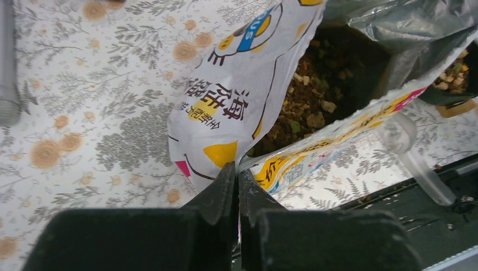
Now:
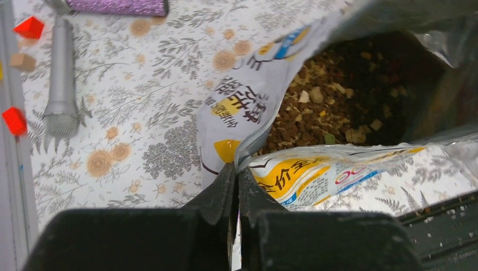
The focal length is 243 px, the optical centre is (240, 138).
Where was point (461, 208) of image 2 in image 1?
[395, 196]
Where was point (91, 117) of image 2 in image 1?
[36, 104]
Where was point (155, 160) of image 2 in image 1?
[110, 151]
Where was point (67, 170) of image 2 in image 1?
[6, 162]
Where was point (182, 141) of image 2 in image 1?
[140, 132]
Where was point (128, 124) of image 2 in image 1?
[80, 113]
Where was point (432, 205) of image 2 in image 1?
[372, 193]
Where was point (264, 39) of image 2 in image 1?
[225, 32]
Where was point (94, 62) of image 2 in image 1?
[40, 44]
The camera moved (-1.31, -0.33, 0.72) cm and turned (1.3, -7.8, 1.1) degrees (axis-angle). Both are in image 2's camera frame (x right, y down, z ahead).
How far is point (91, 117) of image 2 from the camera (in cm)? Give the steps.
In image 1: (36, 104)
Lens distortion: small
Without the rotation = (36, 104) rotated by (-1.3, 7.8, -1.1) degrees = (87, 116)
Disparity in x = 87 − 91 = -4 px, too small to triangulate
Depth by eye ≈ 43.2 cm
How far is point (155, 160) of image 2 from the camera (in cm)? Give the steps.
In image 1: (110, 151)
Lens distortion: small
Without the rotation = (110, 151) rotated by (-1.3, 7.8, -1.1) degrees = (150, 158)
Disparity in x = 150 − 155 = -5 px, too small to triangulate
Depth by eye ≈ 40.5 cm
